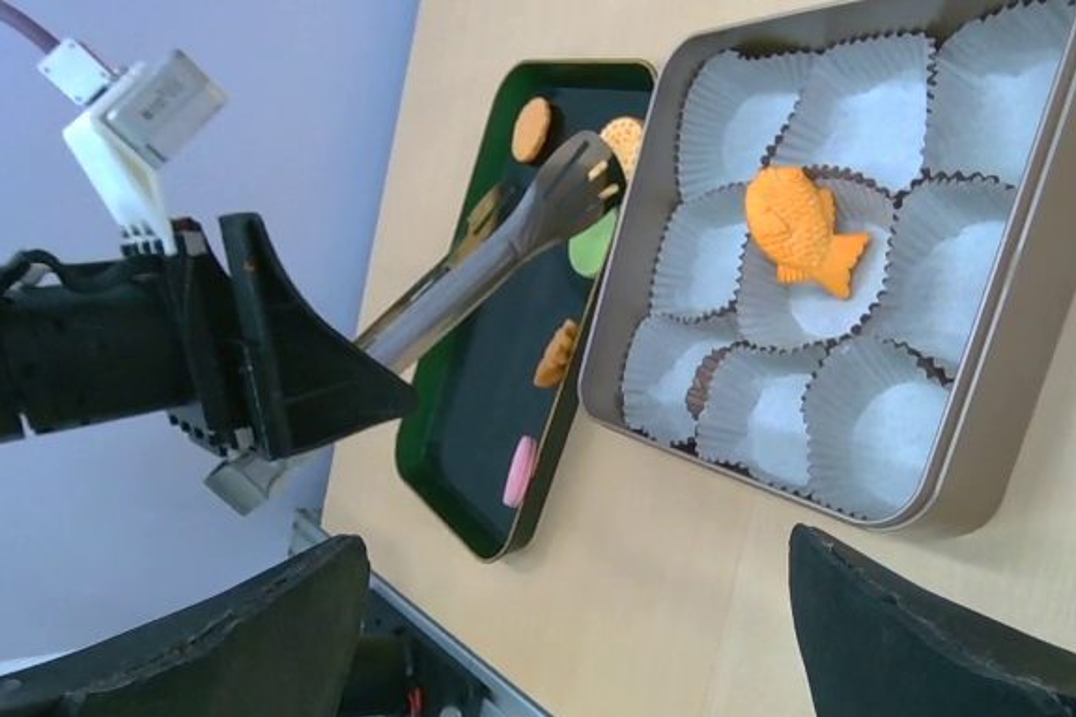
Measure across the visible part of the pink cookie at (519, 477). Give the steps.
Actual size ≈ 4.4 cm
Edges: (512, 507), (530, 437)
Size in pixels = sqrt((530 - 512)^2 + (507 - 437)^2) = 72 px
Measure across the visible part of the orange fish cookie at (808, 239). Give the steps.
Actual size ≈ 5.9 cm
Edges: (755, 179), (849, 286)
Size in pixels = sqrt((849 - 755)^2 + (286 - 179)^2) = 142 px
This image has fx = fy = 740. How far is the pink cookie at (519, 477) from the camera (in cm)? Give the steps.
Depth = focal length * actual size / size in pixels = 740 * 4.4 / 72 = 45.2 cm
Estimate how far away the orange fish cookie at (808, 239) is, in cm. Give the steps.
Depth = focal length * actual size / size in pixels = 740 * 5.9 / 142 = 30.7 cm
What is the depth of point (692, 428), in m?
0.34
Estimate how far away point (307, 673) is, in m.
0.12
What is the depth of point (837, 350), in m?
0.29
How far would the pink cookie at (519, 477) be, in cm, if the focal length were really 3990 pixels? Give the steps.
Depth = focal length * actual size / size in pixels = 3990 * 4.4 / 72 = 243.8 cm
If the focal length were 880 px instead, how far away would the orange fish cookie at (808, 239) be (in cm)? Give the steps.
Depth = focal length * actual size / size in pixels = 880 * 5.9 / 142 = 36.6 cm
